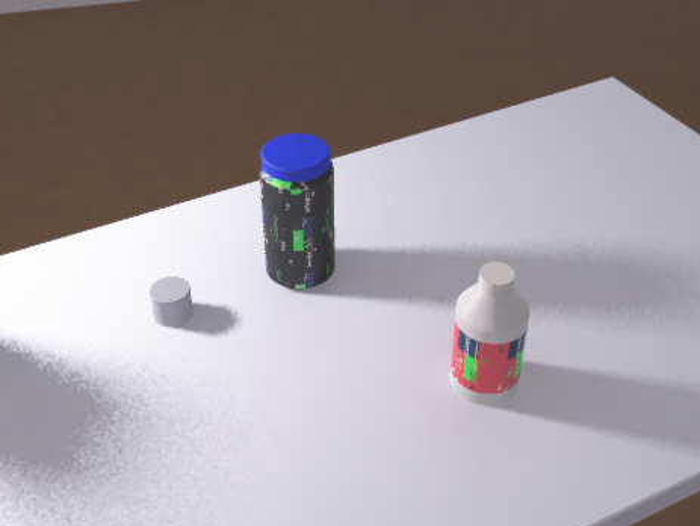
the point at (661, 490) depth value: 0.82 m
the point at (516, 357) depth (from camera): 0.87 m
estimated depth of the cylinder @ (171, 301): 0.95 m
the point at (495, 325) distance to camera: 0.84 m
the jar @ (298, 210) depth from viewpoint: 0.94 m
